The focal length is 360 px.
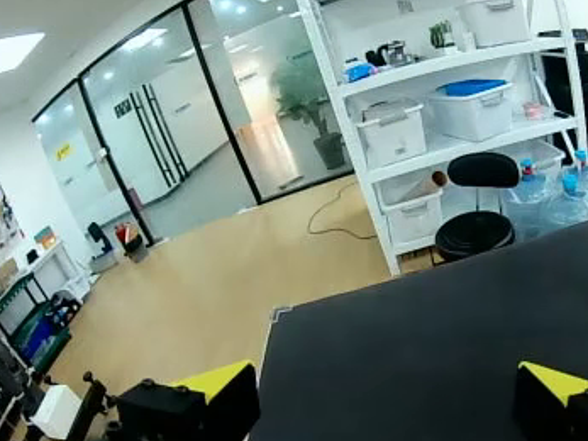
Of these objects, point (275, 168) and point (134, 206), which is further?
point (134, 206)

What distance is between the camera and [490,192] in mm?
1329

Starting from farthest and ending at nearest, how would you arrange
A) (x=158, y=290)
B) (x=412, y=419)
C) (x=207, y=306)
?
(x=158, y=290) > (x=207, y=306) > (x=412, y=419)

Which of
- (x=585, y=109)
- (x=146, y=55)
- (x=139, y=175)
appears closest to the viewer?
(x=585, y=109)

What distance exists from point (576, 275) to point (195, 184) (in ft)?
11.917

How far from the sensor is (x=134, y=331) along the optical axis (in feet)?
7.893

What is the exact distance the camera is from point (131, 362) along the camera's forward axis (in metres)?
2.086

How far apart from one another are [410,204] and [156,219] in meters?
3.157

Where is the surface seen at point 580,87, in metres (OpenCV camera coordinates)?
(1.277, -0.660, 1.175)

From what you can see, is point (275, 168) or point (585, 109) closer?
point (585, 109)

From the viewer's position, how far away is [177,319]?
2312 millimetres

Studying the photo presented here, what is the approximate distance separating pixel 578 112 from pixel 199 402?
185.5 centimetres

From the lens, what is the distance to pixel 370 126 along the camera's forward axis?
1475 millimetres

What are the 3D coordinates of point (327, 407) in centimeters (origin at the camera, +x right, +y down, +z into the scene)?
(3.1, 22.6, 39.0)

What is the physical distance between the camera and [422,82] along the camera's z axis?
5.552 ft

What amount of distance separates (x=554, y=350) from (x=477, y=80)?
1554 millimetres

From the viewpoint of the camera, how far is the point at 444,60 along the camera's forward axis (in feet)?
4.286

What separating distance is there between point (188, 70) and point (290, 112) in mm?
1093

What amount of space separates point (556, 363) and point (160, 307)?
2.680 metres

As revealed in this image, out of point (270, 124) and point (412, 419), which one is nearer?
point (412, 419)

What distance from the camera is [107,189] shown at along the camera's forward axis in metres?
3.773

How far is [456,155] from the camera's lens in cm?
144.7

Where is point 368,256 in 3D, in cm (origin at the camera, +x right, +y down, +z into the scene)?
(43.8, 21.6, 206.8)
